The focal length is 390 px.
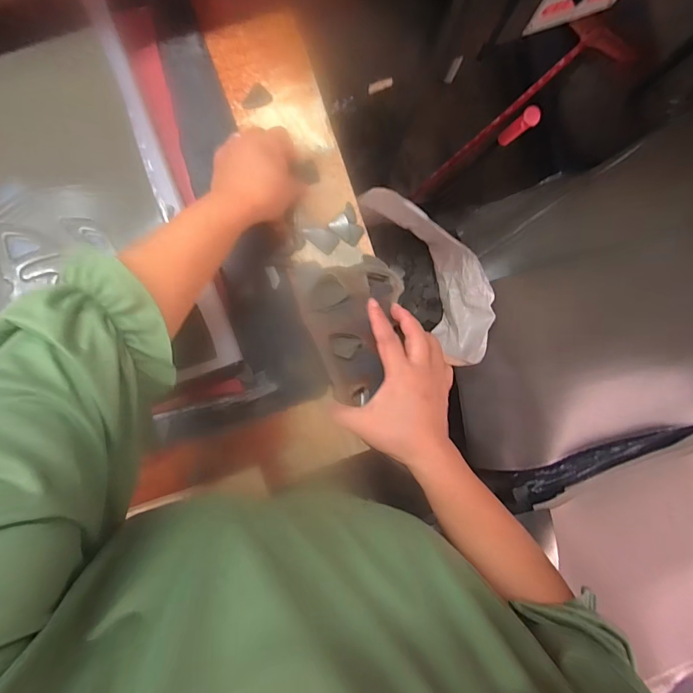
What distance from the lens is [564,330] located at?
116.7 cm

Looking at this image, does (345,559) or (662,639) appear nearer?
(345,559)

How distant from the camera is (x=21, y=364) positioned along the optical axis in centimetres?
21.3

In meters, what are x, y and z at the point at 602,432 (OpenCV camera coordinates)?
(0.786, 0.263, 1.199)

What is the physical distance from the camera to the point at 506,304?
3.904 ft

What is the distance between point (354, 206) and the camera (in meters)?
0.443

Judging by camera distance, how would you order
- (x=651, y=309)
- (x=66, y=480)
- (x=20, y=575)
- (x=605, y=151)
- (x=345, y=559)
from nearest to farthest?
(x=20, y=575), (x=66, y=480), (x=345, y=559), (x=651, y=309), (x=605, y=151)

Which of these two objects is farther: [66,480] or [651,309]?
[651,309]

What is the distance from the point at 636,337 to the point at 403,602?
3.925 ft

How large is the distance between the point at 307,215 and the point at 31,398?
318 millimetres

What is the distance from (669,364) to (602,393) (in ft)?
0.618

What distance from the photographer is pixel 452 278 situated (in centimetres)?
97.1

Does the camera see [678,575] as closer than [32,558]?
No

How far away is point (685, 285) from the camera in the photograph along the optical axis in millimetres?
1072

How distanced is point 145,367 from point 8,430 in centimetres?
8.2

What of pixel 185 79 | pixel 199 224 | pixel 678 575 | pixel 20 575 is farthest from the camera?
pixel 678 575

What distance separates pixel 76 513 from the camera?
211 mm

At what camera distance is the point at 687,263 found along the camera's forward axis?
1.071 m

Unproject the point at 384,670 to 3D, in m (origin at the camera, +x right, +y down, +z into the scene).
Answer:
(0.020, 0.172, 0.207)

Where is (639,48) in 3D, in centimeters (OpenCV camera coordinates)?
(94.1, -95.6, 125.5)

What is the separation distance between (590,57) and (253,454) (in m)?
1.614

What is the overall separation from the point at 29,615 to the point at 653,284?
1378 millimetres

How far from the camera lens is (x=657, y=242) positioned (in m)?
1.073
